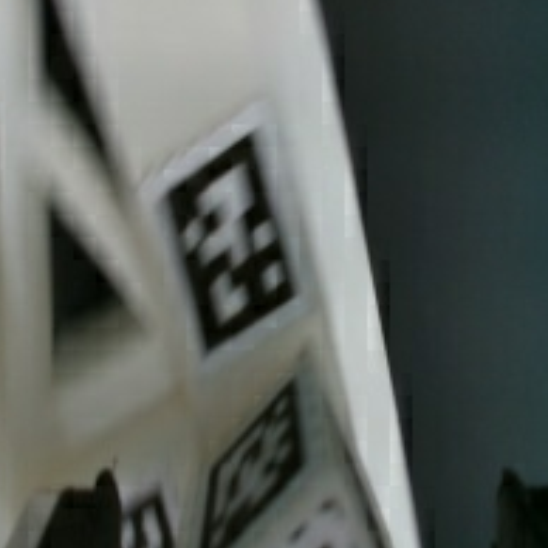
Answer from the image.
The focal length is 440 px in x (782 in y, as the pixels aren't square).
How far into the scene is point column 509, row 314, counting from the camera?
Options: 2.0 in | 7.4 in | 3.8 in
7.4 in
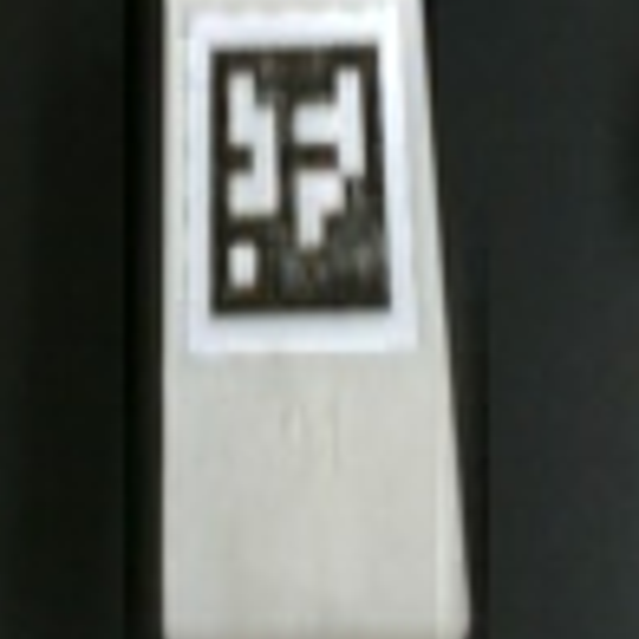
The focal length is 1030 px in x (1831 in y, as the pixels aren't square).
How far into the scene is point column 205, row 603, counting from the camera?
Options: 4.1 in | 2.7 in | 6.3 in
4.1 in
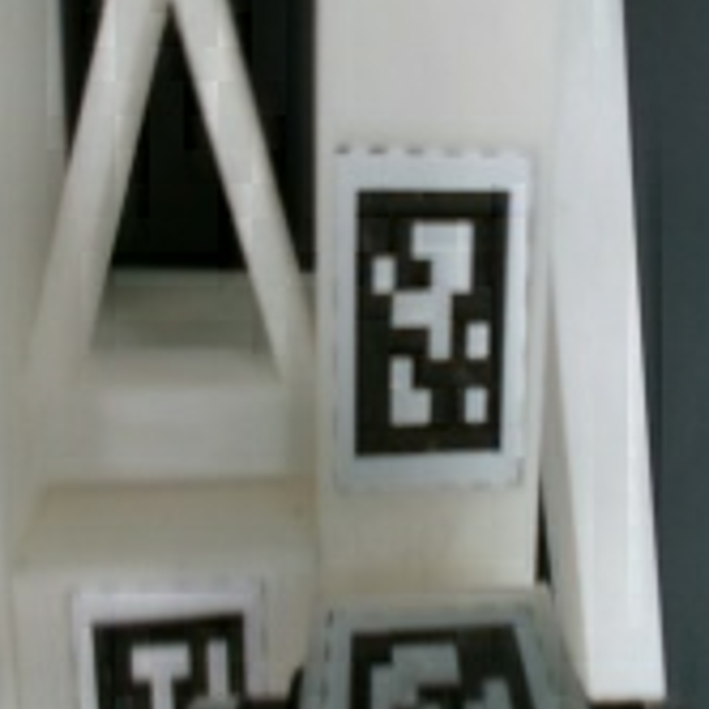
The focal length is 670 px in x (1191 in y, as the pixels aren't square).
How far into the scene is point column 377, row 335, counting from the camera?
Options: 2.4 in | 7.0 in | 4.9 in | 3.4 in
3.4 in
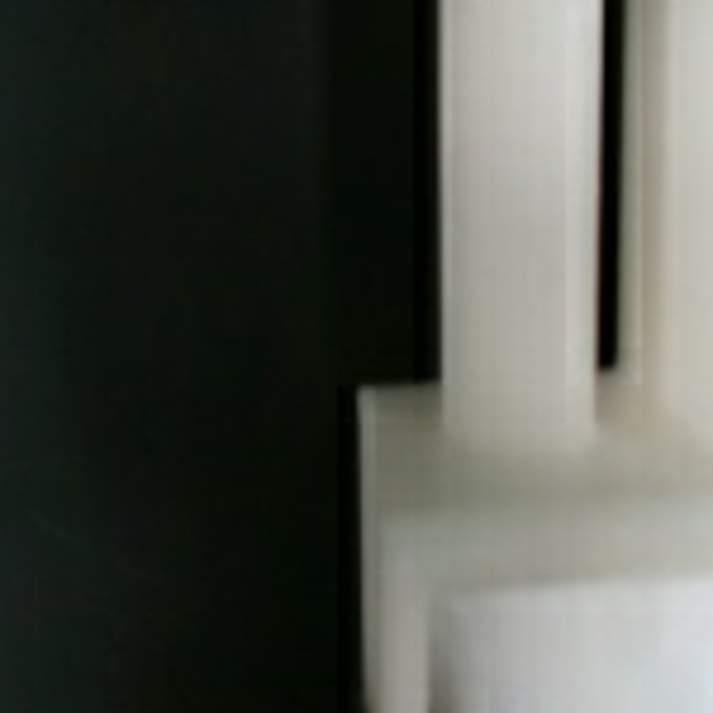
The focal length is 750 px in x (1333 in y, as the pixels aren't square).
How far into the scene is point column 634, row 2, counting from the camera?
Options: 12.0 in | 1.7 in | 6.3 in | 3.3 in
3.3 in
